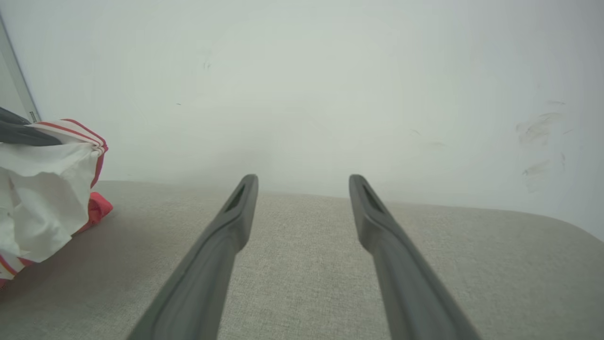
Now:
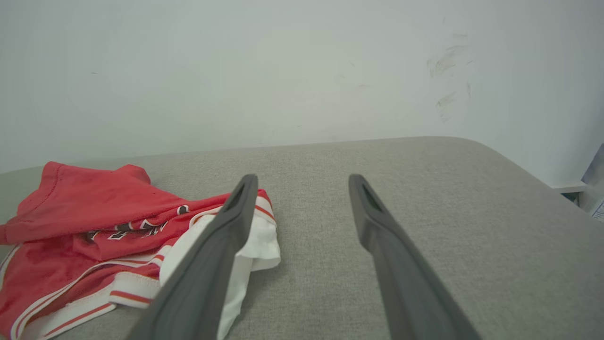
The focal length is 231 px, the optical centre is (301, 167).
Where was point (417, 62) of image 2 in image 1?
[504, 126]
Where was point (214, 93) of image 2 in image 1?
[284, 136]
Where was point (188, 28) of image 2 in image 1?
[271, 76]
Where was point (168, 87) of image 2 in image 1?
[243, 126]
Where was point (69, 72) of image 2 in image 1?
[160, 103]
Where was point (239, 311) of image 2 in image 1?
out of view
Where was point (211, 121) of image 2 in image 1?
[276, 161]
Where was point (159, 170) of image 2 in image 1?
hidden
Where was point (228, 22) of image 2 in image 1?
[309, 74]
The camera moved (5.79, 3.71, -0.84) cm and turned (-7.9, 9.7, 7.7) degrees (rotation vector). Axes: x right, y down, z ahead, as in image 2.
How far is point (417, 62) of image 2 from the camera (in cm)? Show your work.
In image 1: (504, 126)
Lens distortion: too large to triangulate
Depth by eye ≈ 52.5 cm
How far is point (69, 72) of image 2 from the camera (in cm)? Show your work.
In image 1: (160, 103)
Lens distortion: too large to triangulate
Depth by eye ≈ 54.0 cm
